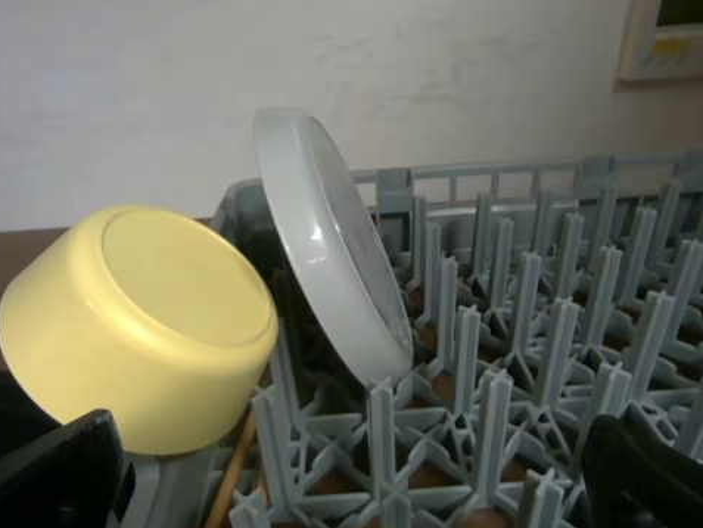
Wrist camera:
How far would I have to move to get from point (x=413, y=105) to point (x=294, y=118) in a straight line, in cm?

36.2

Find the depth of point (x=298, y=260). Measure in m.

0.204

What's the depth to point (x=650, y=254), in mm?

415

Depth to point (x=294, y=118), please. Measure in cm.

23.6

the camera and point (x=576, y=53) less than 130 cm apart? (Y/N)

Y

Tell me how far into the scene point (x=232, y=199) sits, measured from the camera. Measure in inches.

15.3

